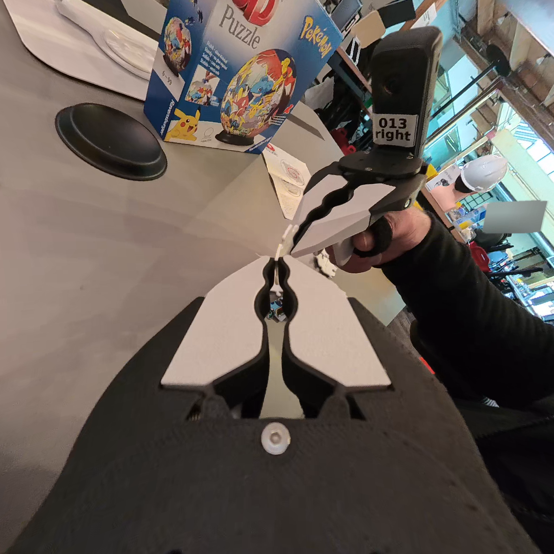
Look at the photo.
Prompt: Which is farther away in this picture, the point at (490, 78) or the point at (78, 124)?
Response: point at (490, 78)

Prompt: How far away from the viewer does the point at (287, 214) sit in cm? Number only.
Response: 38.1

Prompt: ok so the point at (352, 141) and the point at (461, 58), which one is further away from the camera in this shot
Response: point at (461, 58)

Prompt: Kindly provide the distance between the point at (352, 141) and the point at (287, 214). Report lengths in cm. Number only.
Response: 415.2

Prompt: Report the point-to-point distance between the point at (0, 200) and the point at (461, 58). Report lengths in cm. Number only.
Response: 771.4

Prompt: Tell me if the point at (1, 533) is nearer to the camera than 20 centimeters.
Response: Yes.

